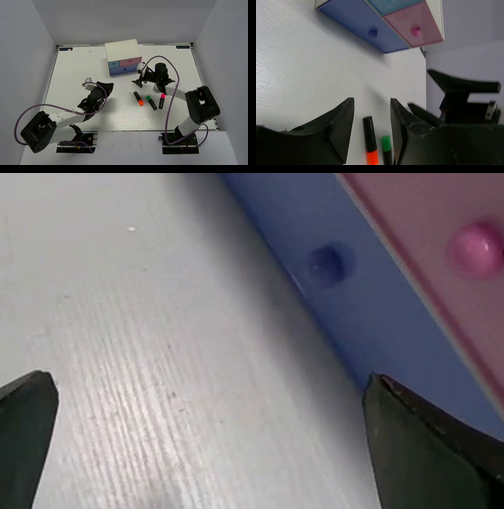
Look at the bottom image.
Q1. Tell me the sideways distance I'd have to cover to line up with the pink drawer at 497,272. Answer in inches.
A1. 3.9 inches to the right

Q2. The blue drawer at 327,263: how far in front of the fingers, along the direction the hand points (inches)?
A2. about 4.4 inches

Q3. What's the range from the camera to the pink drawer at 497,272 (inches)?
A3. about 7.9 inches

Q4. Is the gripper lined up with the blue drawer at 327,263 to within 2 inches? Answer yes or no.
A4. no

